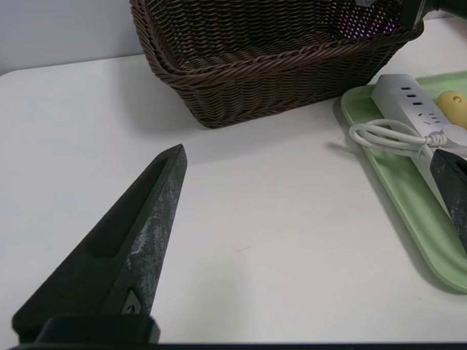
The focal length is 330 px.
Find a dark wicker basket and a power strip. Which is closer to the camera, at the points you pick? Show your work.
Dark wicker basket: pixel (260, 47), depth ≈ 47.8 cm
Power strip: pixel (406, 106), depth ≈ 36.3 cm
Compare the depths: 36.3 < 47.8
Answer: power strip
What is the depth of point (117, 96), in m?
0.419
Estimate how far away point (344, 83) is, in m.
0.399
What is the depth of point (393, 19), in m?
0.393
